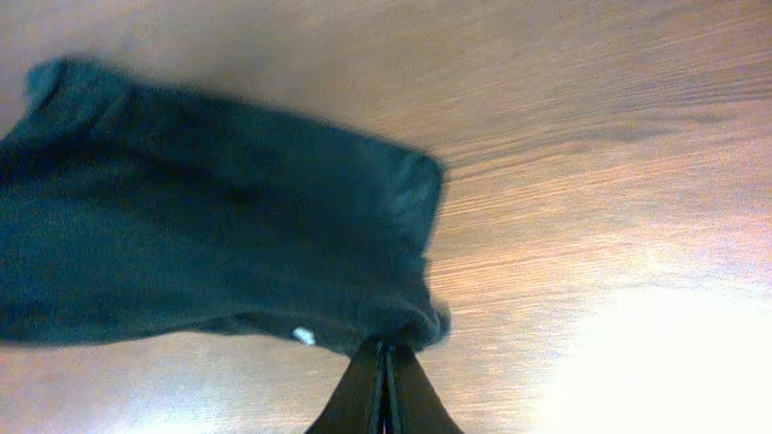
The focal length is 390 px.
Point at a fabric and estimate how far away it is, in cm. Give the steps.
Position in the image: (208, 215)
Opposite edges: (221, 333), (228, 101)
Size in pixels = √((228 - 221)² + (333 - 101)²) = 232 px
Real size ≈ 21.5 cm
Depth = focal length · real size / size in pixels = 390 · 21.5 / 232 = 36.1 cm
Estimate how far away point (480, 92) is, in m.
0.321
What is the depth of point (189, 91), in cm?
39.3
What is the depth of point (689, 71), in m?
0.285
